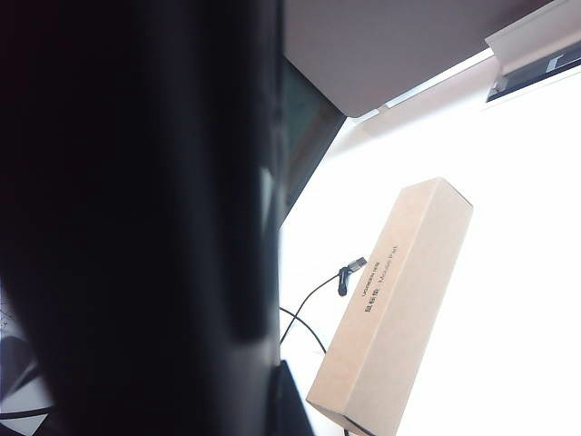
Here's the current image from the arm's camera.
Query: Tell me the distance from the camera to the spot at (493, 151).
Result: 0.560m.
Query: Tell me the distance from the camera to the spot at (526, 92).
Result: 0.588m.
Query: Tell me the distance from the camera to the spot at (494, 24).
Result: 0.670m.
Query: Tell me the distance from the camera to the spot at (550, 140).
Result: 0.489m.
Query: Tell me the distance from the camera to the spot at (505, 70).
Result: 0.672m.
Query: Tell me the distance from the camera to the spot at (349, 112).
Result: 1.024m.
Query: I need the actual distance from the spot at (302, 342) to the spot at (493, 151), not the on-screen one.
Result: 0.387m.
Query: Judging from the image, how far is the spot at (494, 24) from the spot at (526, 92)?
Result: 0.157m.
